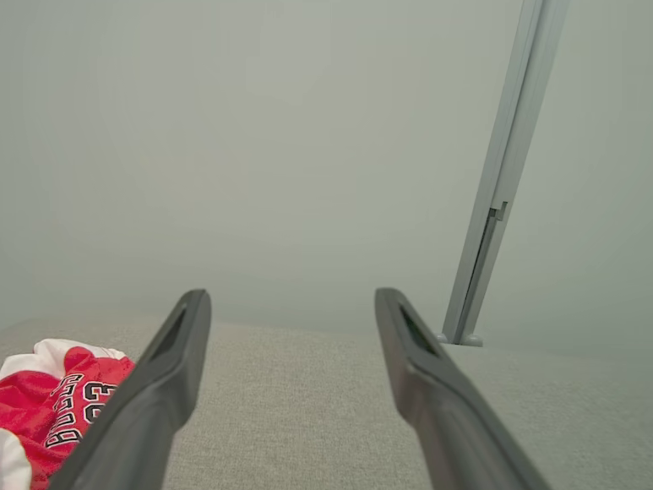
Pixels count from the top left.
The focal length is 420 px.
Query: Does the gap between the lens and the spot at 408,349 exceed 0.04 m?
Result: Yes
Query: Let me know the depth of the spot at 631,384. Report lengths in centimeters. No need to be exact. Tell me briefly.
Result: The distance from the camera to the spot at 631,384 is 46 cm.
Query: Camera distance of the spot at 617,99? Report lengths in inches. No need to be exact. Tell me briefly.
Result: The depth of the spot at 617,99 is 27 in.
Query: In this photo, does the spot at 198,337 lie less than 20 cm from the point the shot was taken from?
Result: Yes
